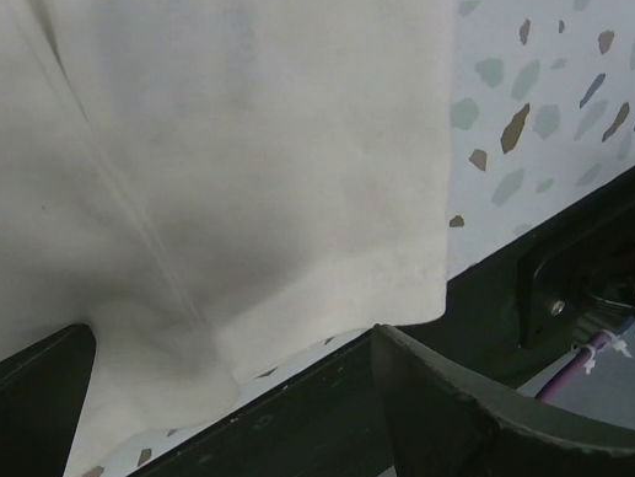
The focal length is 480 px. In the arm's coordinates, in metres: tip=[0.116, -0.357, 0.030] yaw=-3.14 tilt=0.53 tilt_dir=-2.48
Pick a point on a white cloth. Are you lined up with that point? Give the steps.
White cloth: pixel (183, 154)
Spot straight below the gripper: (204, 295)
Gap right in the image: about -0.005 m
Gap up in the image: about 0.051 m
Image right, in the arm's axes = (cos(yaw), sin(yaw)) = (cos(-3.14), sin(-3.14)) = (-1.000, -0.002)
Image up, in the arm's axes = (-sin(yaw), cos(yaw)) = (0.002, -1.000)
Move = gap right * image right + gap up * image up = -0.005 * (-1.000, -0.002) + 0.051 * (0.002, -1.000) = (0.005, -0.051) m
New position = tip + move = (0.116, -0.357) + (0.005, -0.051) = (0.121, -0.408) m
Length of the move = sqrt(0.005^2 + (-0.051)^2) = 0.051 m
Lined up (within 0.02 m)? 0.051 >= 0.02, so no
